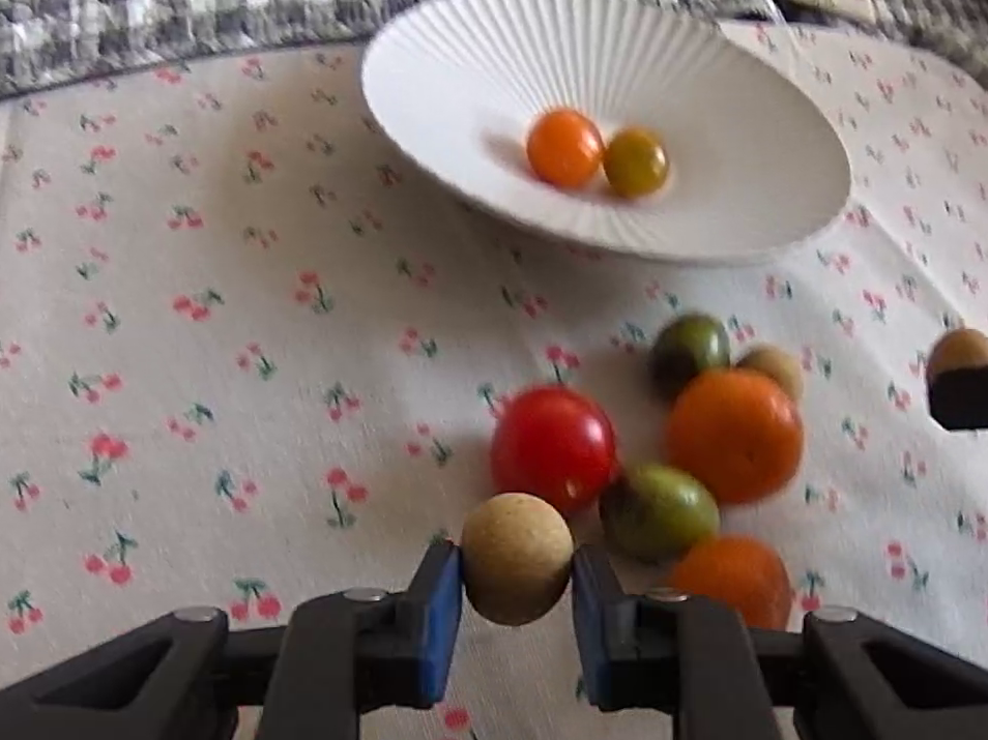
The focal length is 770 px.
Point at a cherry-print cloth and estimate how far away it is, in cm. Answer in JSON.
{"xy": [9, 409], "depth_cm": 21.6}
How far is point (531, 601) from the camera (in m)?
0.14
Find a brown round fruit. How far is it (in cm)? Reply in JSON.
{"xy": [961, 352], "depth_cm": 20.0}
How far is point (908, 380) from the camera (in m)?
0.29
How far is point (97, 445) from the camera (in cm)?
21.5
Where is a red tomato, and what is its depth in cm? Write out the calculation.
Location: (555, 447)
Edges: (496, 427), (618, 468)
Apparent size = sqrt((618 - 496)^2 + (468 - 427)^2) = 129 px
Physical size: about 3.6 cm
Distance = focal length * physical size / apparent size = 770 * 3.6 / 129 = 21.5 cm
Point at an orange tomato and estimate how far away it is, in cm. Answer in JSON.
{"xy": [565, 147], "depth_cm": 30.6}
